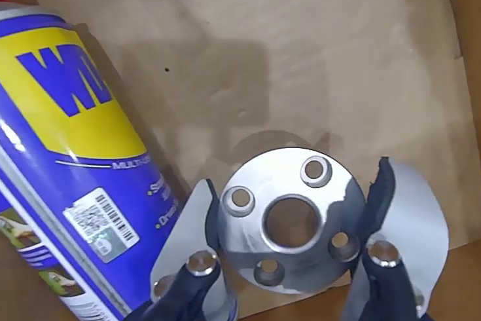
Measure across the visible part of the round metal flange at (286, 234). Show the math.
Real size ~ 5.1 cm
Opposite edges: (279, 292), (299, 148)
Size in pixels = sqrt((299 - 279)**2 + (292 - 148)**2) = 145 px
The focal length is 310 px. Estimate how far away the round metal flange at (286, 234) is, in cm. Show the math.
Depth = focal length * real size / size in pixels = 310 * 5.1 / 145 = 10.9 cm
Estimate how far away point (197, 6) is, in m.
0.14
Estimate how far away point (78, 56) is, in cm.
11.2
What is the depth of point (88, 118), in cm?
10.8
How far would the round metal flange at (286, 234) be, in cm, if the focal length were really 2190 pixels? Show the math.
Depth = focal length * real size / size in pixels = 2190 * 5.1 / 145 = 77.0 cm
